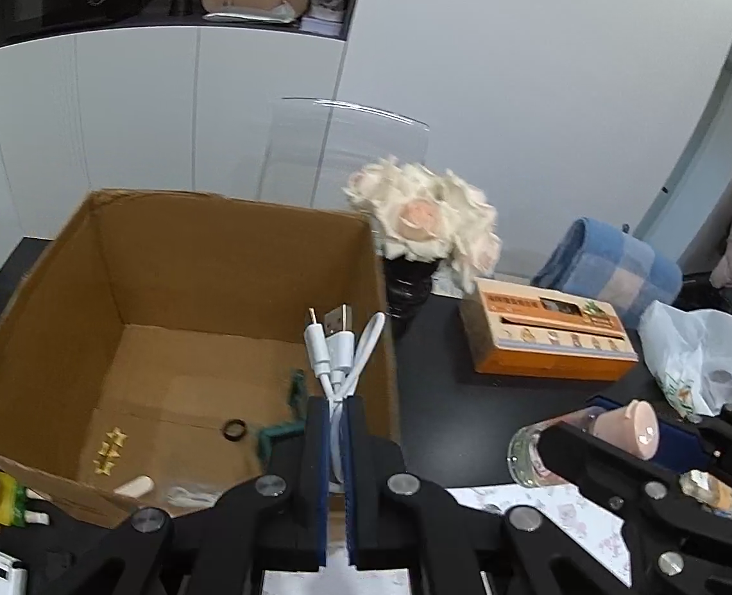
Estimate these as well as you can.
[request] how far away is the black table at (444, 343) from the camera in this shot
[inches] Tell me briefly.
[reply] Looks like 23.4 inches.
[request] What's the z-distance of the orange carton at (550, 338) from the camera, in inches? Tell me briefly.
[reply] 22.3 inches, roughly.
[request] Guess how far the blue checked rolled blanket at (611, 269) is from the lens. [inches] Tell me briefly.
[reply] It's about 33.7 inches away.
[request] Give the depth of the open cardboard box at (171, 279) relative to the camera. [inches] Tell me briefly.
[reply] About 16.1 inches.
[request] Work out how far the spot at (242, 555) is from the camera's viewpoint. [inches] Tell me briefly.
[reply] Roughly 2.2 inches.
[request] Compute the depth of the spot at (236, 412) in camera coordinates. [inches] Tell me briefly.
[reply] Around 16.6 inches.
